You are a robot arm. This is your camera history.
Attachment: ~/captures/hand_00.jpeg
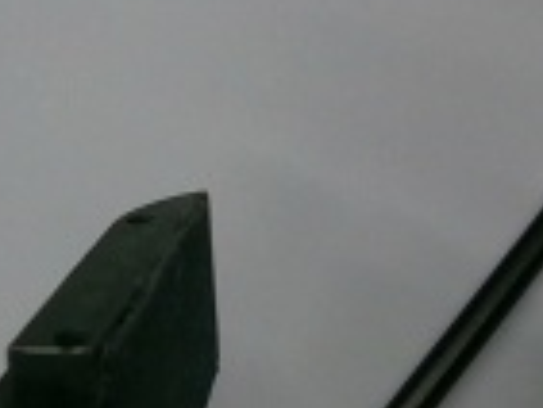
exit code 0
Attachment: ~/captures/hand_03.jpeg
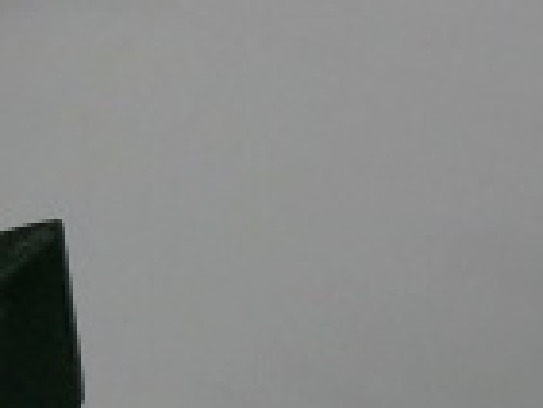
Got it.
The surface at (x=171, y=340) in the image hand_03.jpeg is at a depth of 236 millimeters.
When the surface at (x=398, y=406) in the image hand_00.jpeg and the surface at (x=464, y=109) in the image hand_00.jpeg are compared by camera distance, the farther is the surface at (x=464, y=109) in the image hand_00.jpeg.
